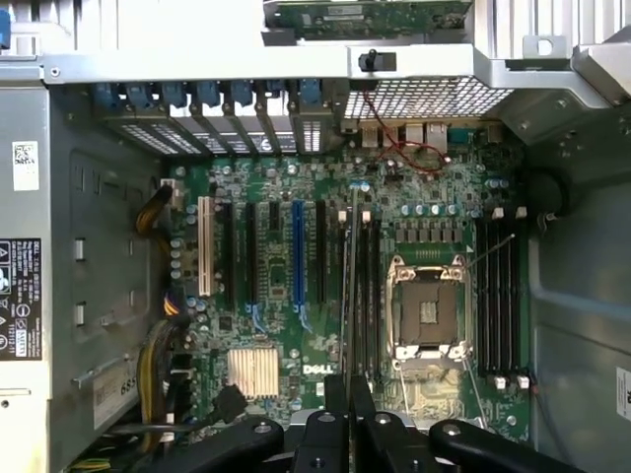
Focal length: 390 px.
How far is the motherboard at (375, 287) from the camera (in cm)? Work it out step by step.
Real span ≈ 30.8 cm
Edges: (184, 295), (525, 281)
Span in pixels = √((525 - 184)² + (295 - 281)²) = 341 px
Distance from the camera = focal length × real span / span in pixels = 390 × 30.8 / 341 = 35.2 cm
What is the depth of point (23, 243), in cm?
20.1
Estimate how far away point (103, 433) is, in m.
0.26
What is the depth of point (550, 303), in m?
0.32
